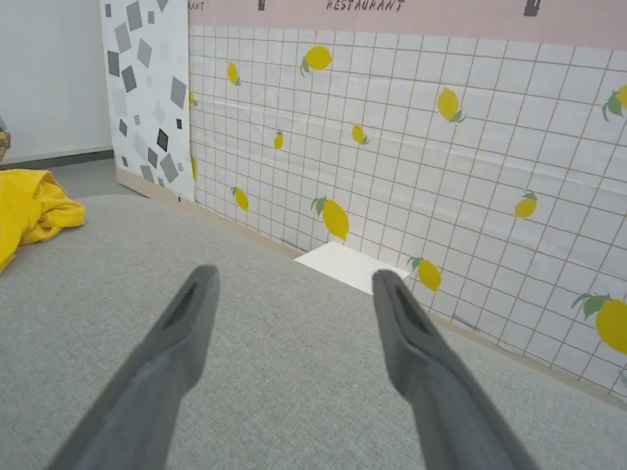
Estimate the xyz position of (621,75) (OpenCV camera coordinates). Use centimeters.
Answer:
(45.0, -23.3, 59.1)

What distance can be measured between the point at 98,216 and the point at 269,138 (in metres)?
0.622

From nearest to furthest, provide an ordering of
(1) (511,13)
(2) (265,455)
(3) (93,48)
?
(2) (265,455)
(1) (511,13)
(3) (93,48)

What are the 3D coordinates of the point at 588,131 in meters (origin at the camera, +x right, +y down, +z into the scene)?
(0.429, -0.163, 0.635)

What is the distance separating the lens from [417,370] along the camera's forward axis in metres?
0.078

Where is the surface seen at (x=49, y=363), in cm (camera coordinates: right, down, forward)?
(-17.5, 8.5, 23.8)

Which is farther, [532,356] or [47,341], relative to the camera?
[532,356]

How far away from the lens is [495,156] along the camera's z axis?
28.53 inches

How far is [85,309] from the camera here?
0.291m

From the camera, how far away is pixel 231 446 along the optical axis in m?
0.204

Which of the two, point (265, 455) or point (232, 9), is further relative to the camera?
point (232, 9)

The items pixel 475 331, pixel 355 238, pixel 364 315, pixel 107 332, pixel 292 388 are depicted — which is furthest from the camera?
pixel 355 238

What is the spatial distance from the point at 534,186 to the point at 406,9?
402mm

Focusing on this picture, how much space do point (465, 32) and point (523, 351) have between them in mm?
608

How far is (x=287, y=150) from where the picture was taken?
1.008 metres

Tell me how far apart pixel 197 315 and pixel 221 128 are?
111.9 cm

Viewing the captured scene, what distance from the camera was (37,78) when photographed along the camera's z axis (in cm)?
155.3

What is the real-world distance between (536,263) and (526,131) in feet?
0.774

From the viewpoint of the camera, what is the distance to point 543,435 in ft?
0.808

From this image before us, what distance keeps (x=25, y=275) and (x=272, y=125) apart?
774 mm

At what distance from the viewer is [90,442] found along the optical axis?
58 mm

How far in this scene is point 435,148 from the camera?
78.4 centimetres

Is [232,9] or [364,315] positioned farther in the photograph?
[232,9]
